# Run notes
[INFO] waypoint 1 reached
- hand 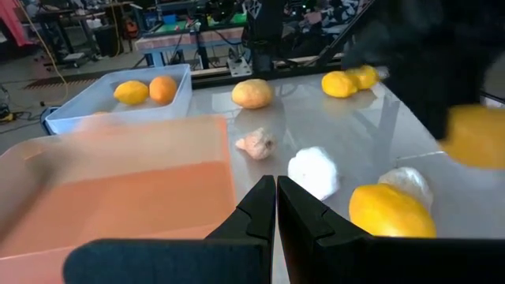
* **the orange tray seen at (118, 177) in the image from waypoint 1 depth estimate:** 13.2 inches
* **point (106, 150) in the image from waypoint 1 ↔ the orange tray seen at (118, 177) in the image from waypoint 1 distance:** 1.5 inches
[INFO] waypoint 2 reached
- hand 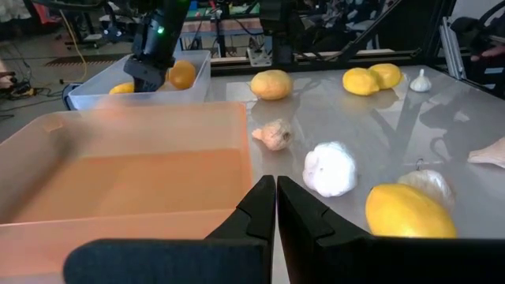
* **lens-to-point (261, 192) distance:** 3.4 inches
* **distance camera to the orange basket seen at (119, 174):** 12.3 inches
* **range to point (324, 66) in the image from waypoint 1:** 24.9 inches
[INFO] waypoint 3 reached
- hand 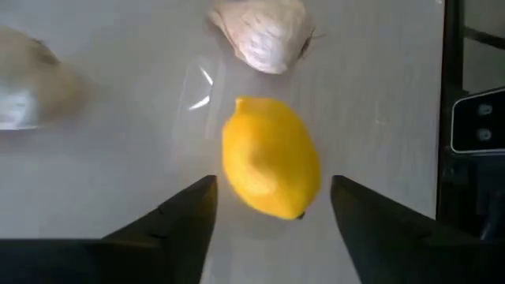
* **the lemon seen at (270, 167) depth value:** 4.6 inches
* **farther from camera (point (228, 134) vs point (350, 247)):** Point (228, 134)
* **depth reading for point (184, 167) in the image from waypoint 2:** 12.6 inches
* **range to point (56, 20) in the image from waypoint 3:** 5.8 inches
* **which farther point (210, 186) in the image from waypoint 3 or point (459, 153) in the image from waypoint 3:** Point (459, 153) in the image from waypoint 3
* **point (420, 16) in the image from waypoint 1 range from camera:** 7.6 inches
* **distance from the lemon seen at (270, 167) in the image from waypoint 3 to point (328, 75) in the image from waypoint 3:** 4.0 inches
